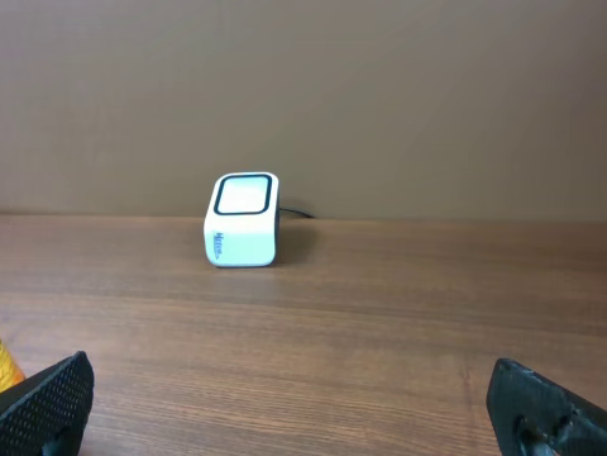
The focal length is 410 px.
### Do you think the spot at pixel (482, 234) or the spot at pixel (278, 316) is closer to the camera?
The spot at pixel (278, 316)

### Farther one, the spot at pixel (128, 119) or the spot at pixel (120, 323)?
The spot at pixel (128, 119)

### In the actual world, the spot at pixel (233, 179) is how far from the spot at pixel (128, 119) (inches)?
8.3 inches

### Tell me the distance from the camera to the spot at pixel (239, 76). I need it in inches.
22.5 inches

